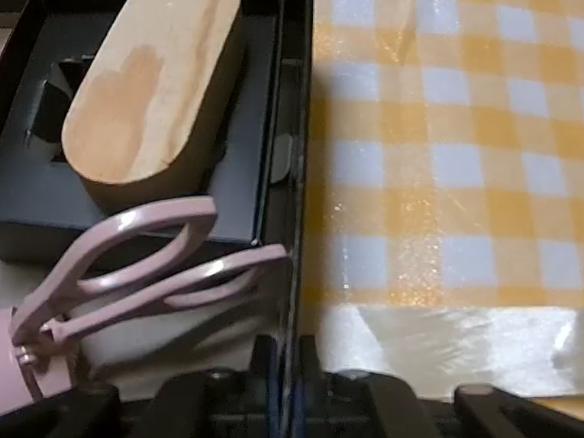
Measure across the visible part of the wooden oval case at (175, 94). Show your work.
Actual size ≈ 4.0 cm
Opposite edges: (91, 65), (224, 111)
Apparent size = √((224 - 91)² + (111 - 65)²) = 141 px
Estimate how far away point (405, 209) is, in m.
0.20
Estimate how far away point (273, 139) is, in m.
0.16
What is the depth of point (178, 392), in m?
0.09
